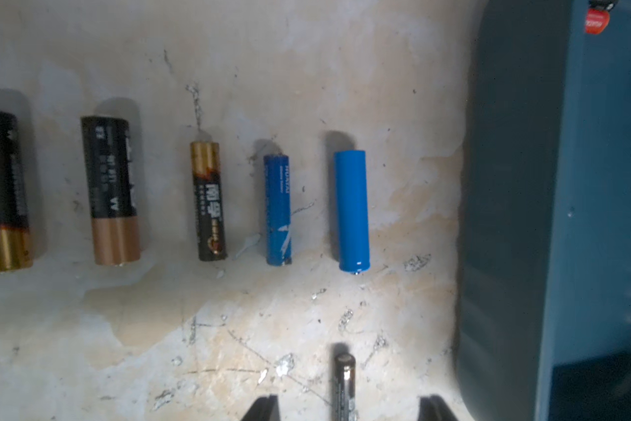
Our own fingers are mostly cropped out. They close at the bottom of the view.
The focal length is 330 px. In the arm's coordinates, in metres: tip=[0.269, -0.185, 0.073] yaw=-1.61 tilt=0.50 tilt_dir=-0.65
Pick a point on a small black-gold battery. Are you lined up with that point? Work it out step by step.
Small black-gold battery: pixel (344, 362)
Going straight down, the gripper lands at: (319, 330)
Offset right in the image ≈ 0.011 m
Offset up in the image ≈ -0.013 m
Image right, in the arm's axes = (cos(yaw), sin(yaw)) = (cos(-1.61), sin(-1.61)) = (-0.039, -0.999)
Image up, in the arm's axes = (-sin(yaw), cos(yaw)) = (0.999, -0.039)
Move = offset right × image right + offset up × image up = 0.011 × (-0.039, -0.999) + (-0.013) × (0.999, -0.039) = (-0.013, -0.010) m
Target = tip + move = (0.269, -0.185) + (-0.013, -0.010) = (0.256, -0.195) m
Distance to move = √((-0.013)² + (-0.010)²) = 0.016 m
Lined up (within 0.02 m)? 0.016 < 0.02, so yes
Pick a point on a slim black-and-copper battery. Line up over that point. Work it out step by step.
Slim black-and-copper battery: pixel (206, 151)
Going straight down, the gripper lands at: (319, 330)
Offset right in the image ≈ -0.044 m
Offset up in the image ≈ 0.073 m
Image right, in the arm's axes = (cos(yaw), sin(yaw)) = (cos(-1.61), sin(-1.61)) = (-0.039, -0.999)
Image up, in the arm's axes = (-sin(yaw), cos(yaw)) = (0.999, -0.039)
Move = offset right × image right + offset up × image up = -0.044 × (-0.039, -0.999) + 0.073 × (0.999, -0.039) = (0.075, 0.041) m
Target = tip + move = (0.269, -0.185) + (0.075, 0.041) = (0.344, -0.144) m
Distance to move = √(0.075² + 0.041²) = 0.085 m
Lined up already (within 0.02 m)? 0.085 ≥ 0.02, so no
